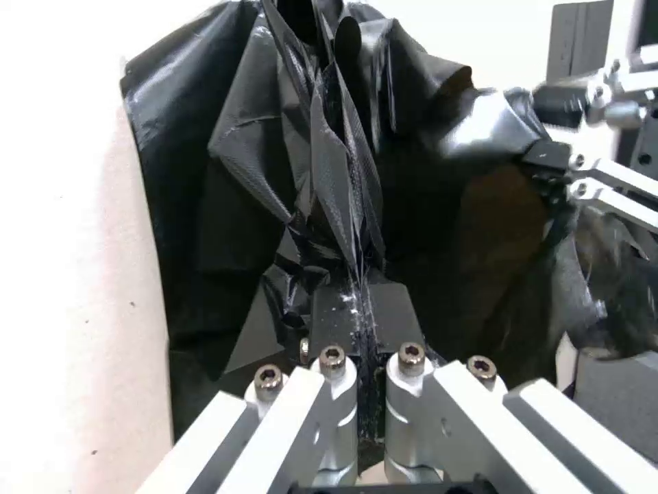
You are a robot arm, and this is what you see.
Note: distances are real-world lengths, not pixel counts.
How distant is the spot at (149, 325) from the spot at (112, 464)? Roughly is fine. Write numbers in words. Twelve centimetres.
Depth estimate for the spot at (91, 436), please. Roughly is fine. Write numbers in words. Thirty-three centimetres.
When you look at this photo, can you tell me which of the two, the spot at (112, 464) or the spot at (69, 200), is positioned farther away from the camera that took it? The spot at (112, 464).
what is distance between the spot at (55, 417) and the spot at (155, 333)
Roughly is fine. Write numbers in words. Ten centimetres.
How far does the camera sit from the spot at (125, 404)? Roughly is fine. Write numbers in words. Thirty-four centimetres.
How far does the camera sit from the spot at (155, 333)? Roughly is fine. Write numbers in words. Thirty-four centimetres.
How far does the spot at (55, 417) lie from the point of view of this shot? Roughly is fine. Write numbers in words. Thirty-one centimetres.
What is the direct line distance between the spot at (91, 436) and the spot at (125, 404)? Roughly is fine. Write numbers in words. Four centimetres.
